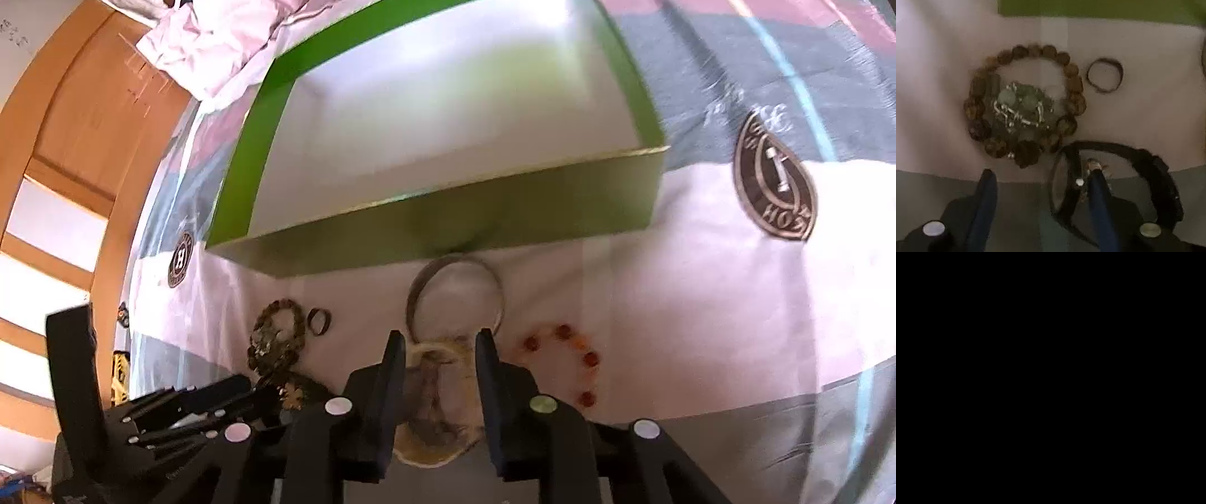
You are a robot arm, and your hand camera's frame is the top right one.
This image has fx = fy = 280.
<question>need distance point 1198,164 to the black watch at 1133,180</question>
<answer>The real-world distance between point 1198,164 and the black watch at 1133,180 is approximately 1.9 inches.</answer>
<question>What's the range from the camera to the black watch at 1133,180?</question>
<answer>The black watch at 1133,180 is at a depth of 6.0 inches.</answer>
<question>I need to know: is point 1198,164 over 3.6 inches from the camera? Return a boolean.</question>
<answer>true</answer>
<question>Say which is more distant from the camera: point 912,192 or point 1109,45.</question>
<answer>Checking point 912,192 against point 1109,45, the farther from the camera turns out to be point 1109,45.</answer>
<question>Calculate the distance from point 1109,45 to point 902,170.</question>
<answer>The direct distance between point 1109,45 and point 902,170 works out to 5.3 inches.</answer>
